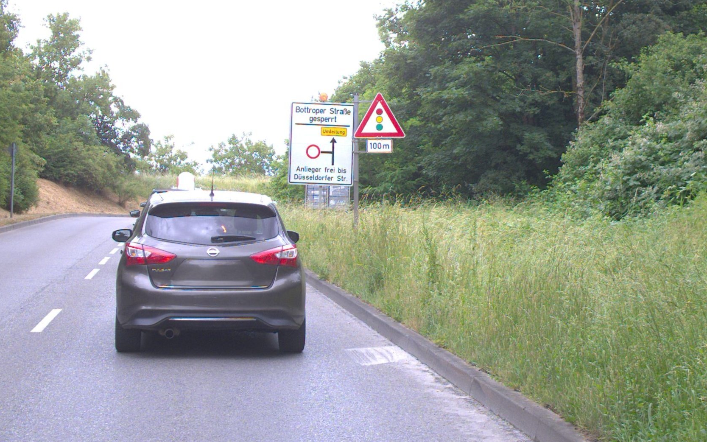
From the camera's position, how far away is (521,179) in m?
43.2

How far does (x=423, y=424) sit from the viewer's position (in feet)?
31.6

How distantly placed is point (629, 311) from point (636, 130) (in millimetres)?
26940

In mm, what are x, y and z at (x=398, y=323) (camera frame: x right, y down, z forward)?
(481, 1089, 15630)

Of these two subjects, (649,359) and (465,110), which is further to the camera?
(465,110)

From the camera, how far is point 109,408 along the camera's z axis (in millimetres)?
10200

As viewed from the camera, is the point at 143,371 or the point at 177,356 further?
the point at 177,356

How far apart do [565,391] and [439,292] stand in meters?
5.21

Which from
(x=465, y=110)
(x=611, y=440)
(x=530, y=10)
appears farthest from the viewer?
(x=465, y=110)

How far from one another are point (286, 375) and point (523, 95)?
104 feet

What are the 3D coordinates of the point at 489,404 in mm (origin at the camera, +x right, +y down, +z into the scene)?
(984, 1321, 10534)

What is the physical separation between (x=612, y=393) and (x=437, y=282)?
619cm

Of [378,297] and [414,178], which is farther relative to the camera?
[414,178]

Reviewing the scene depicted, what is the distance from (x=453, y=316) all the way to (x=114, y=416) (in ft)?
14.8

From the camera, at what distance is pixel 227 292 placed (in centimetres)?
1292

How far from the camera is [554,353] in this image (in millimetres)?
9556

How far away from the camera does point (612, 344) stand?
8.69m

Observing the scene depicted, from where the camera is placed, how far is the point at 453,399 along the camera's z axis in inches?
431

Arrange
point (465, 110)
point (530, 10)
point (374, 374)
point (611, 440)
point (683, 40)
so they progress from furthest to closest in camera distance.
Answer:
1. point (465, 110)
2. point (530, 10)
3. point (683, 40)
4. point (374, 374)
5. point (611, 440)

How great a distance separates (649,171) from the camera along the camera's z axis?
2876cm

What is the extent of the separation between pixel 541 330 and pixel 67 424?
11.2 ft

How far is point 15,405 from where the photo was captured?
10245 mm

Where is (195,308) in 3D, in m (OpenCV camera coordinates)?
(-1.40, 0.77, 12.84)
